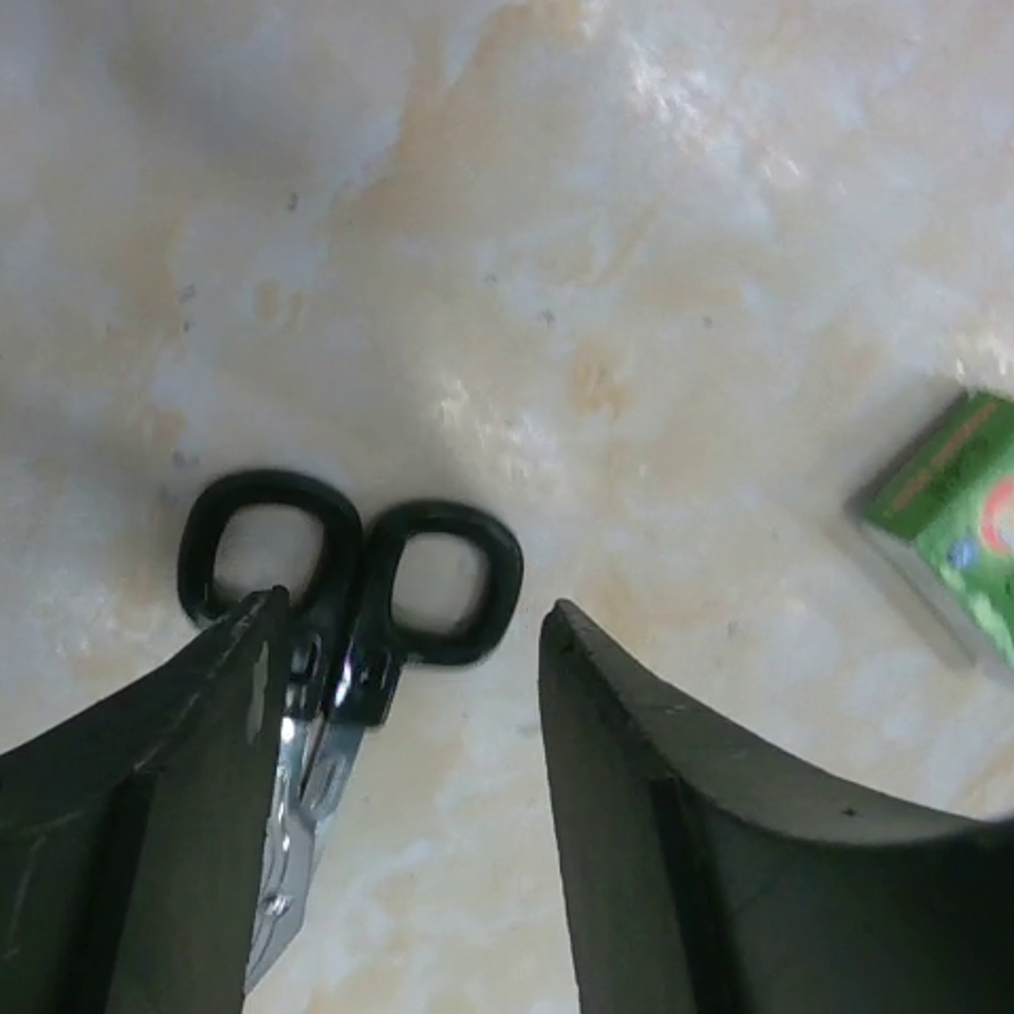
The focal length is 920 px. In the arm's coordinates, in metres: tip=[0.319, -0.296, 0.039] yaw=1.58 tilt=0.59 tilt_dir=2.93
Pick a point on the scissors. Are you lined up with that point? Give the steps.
Scissors: pixel (355, 649)
Going straight down, the gripper lands at: (390, 581)
Gap right in the picture ≈ -0.006 m
Gap up in the picture ≈ -0.013 m
Picture right, in the arm's axes = (cos(yaw), sin(yaw)) = (cos(1.58), sin(1.58)) = (-0.009, 1.000)
Picture up, in the arm's axes = (-sin(yaw), cos(yaw)) = (-1.000, -0.009)
Move = gap right × picture right + gap up × picture up = -0.006 × (-0.009, 1.000) + (-0.013) × (-1.000, -0.009) = (0.013, -0.006) m
New position = tip + move = (0.319, -0.296) + (0.013, -0.006) = (0.332, -0.302) m
Length of the move = √(0.013² + (-0.006)²) = 0.014 m
Lined up (within 0.02 m)? 0.014 < 0.02, so yes
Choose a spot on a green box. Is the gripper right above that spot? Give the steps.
Green box: pixel (991, 518)
Going straight down, the gripper lands at: (390, 581)
Gap right in the picture ≈ 0.112 m
Gap up in the picture ≈ 0.011 m
Picture right, in the arm's axes = (cos(yaw), sin(yaw)) = (cos(1.58), sin(1.58)) = (-0.009, 1.000)
Picture up, in the arm's axes = (-sin(yaw), cos(yaw)) = (-1.000, -0.009)
Move = gap right × picture right + gap up × picture up = 0.112 × (-0.009, 1.000) + 0.011 × (-1.000, -0.009) = (-0.012, 0.112) m
New position = tip + move = (0.319, -0.296) + (-0.012, 0.112) = (0.307, -0.184) m
Length of the move = √((-0.012)² + 0.112²) = 0.113 m
Lined up (within 0.02 m)? 0.113 ≥ 0.02, so no
